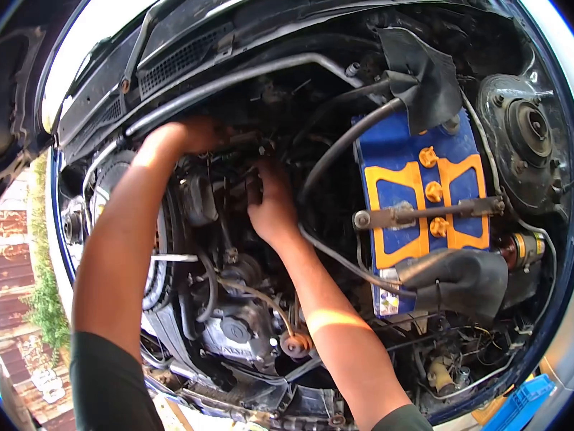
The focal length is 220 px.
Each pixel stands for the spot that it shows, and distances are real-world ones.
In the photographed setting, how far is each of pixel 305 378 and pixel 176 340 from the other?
0.342 metres

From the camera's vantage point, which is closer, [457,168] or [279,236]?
[457,168]

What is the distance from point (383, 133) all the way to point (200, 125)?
0.852 feet

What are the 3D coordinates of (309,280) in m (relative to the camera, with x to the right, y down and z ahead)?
(0.031, 0.090, 0.297)

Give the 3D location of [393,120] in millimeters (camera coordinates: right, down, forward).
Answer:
(129, -114, 227)

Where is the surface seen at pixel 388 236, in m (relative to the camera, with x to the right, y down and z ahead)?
(0.116, 0.024, 0.234)

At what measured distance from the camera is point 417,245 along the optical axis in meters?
0.223

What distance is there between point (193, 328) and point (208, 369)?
0.527ft

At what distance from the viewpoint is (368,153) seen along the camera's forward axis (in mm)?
239

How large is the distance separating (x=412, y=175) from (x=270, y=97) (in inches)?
10.78

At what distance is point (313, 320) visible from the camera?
284 mm

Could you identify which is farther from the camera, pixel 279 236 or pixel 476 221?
pixel 279 236

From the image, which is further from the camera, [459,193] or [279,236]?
[279,236]

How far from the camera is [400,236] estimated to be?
0.754ft

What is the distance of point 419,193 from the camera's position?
0.221 meters

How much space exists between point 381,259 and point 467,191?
14.0 centimetres

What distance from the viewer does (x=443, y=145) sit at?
209 mm

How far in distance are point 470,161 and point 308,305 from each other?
0.293m

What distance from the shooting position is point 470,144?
0.196 m

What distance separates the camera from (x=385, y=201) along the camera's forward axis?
234 mm

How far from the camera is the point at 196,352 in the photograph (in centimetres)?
36.9
